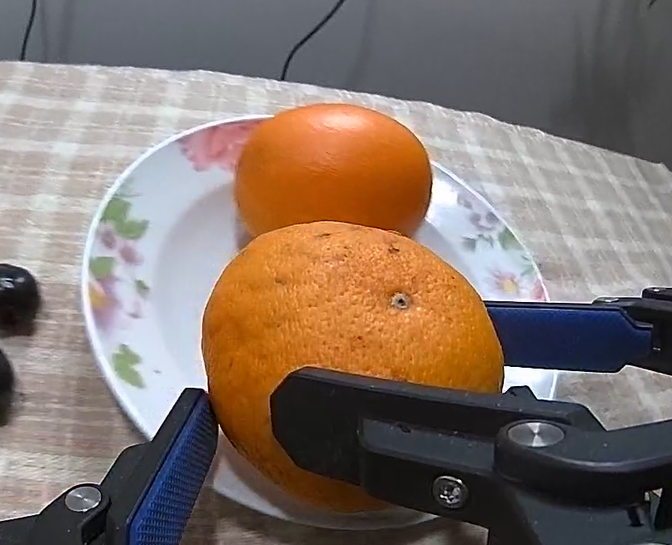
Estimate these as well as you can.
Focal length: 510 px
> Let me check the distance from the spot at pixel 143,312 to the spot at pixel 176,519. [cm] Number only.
8.6
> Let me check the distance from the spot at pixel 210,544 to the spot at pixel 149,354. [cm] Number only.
6.1
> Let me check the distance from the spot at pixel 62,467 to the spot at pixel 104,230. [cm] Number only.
8.0
